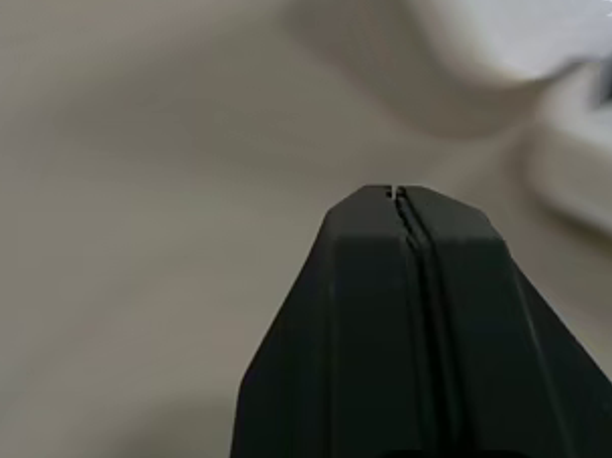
Is the point at <449, 273> nearer the camera than the point at <497, 39>, or is it the reverse?
=> the point at <449, 273>
dist the point at <576, 214> to the point at <497, 39>?
=> 4.8 centimetres
What depth would a depth sensor at the camera report for the point at <604, 186>?
=> 16.5 centimetres
Which one is deeper in the image, the point at <576, 214> or the point at <299, 303>?
=> the point at <576, 214>
